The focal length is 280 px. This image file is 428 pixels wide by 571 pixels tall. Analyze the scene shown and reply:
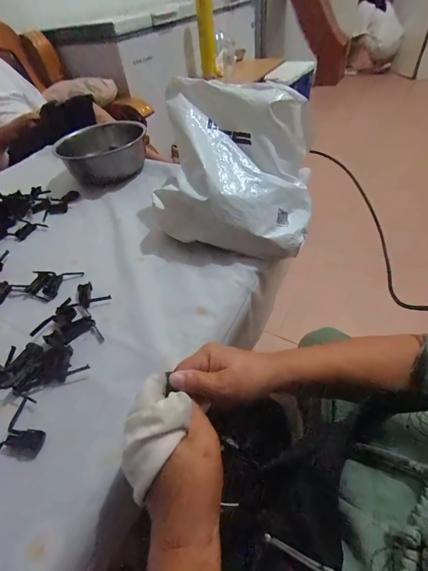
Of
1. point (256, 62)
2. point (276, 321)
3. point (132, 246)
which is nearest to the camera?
point (132, 246)

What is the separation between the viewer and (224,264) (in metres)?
0.479

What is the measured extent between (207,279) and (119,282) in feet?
0.508

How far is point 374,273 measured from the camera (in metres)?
0.931

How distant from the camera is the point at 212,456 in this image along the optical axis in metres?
0.223

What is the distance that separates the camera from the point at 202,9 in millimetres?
1561

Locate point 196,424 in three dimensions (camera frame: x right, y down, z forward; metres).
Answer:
(-0.015, 0.120, 0.241)

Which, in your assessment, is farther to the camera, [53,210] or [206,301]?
[53,210]

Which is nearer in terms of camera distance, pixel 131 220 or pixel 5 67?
pixel 131 220

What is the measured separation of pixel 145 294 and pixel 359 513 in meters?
0.366

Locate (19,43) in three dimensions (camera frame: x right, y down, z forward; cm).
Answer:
(-94.8, -118.0, 135.7)

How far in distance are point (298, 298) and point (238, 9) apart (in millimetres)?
2160

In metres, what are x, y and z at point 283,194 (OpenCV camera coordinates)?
(0.120, -0.157, 0.481)

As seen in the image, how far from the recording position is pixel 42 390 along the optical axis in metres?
0.361

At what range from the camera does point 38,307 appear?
45.9cm

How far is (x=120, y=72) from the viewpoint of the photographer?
143.2 centimetres

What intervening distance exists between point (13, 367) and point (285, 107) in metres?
0.588

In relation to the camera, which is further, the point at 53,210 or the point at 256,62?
the point at 256,62

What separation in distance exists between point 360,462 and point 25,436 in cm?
35.9

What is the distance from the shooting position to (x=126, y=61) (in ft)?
4.598

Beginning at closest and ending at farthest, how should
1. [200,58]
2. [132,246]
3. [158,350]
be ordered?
[158,350] < [132,246] < [200,58]

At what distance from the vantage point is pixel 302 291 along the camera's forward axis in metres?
1.080

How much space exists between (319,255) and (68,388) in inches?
32.86
